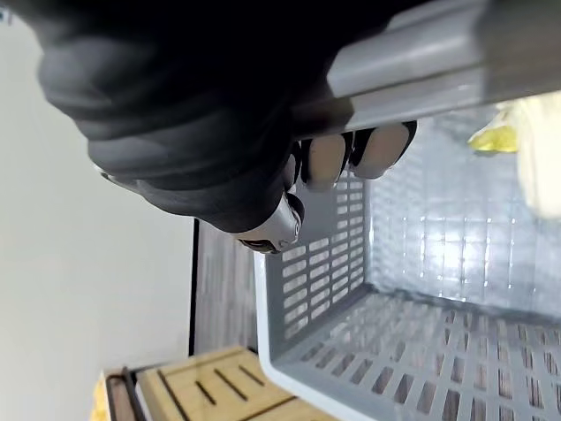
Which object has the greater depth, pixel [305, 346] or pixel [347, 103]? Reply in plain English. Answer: Pixel [305, 346], I'd say.
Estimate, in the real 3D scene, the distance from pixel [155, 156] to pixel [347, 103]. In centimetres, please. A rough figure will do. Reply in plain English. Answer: About 5 cm apart.
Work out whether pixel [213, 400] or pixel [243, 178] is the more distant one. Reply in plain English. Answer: The more distant is pixel [213, 400].
